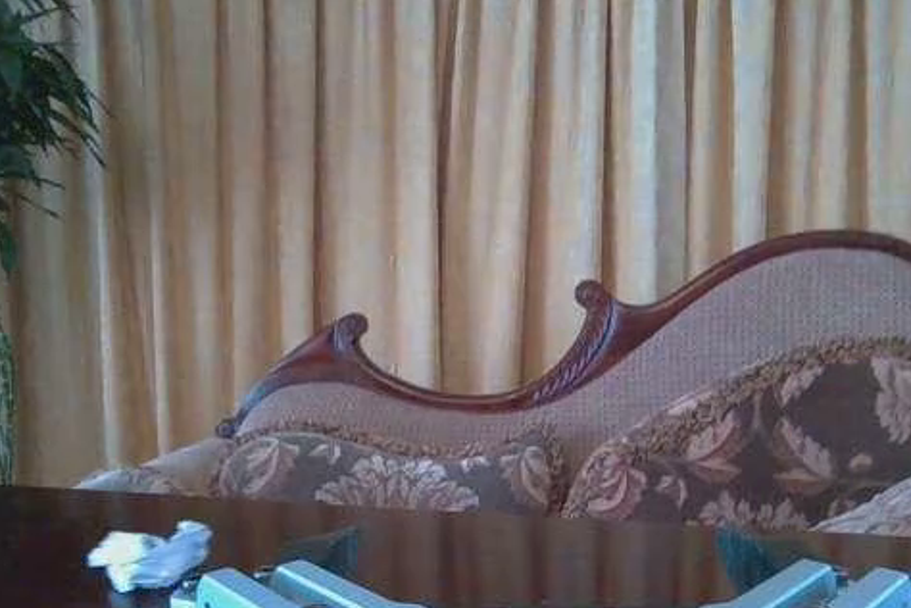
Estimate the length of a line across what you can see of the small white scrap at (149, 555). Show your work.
True size ≈ 2.7 cm
Opposite edges: (147, 536), (154, 588)
Apparent size = √((154 - 147)² + (588 - 536)²) = 52 px
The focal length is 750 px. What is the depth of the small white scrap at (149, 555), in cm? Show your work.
Depth = focal length × true size / apparent size = 750 × 2.7 / 52 = 38.9 cm
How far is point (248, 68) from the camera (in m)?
2.293
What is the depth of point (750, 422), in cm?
136.5
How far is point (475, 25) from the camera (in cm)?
219.1
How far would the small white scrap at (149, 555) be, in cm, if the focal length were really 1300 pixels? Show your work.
Depth = focal length × true size / apparent size = 1300 × 2.7 / 52 = 67.5 cm
